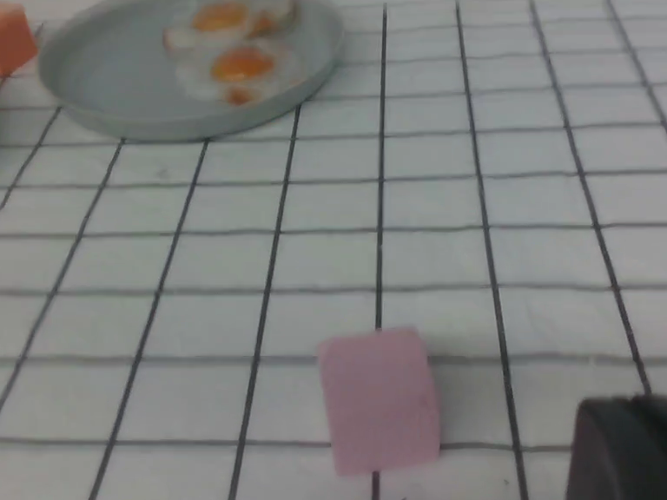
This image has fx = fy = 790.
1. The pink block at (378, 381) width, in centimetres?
3.5 centimetres or so.
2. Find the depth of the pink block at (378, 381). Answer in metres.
It's roughly 0.250 metres from the lens.
